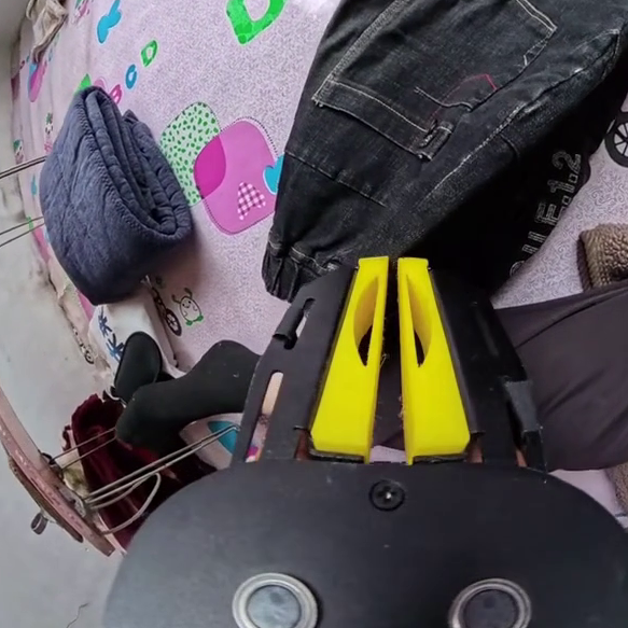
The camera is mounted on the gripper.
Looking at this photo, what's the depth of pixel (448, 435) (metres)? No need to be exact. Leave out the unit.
0.06

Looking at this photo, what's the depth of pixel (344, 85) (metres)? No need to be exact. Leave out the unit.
0.18

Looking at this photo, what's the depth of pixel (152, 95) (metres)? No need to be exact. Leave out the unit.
0.29

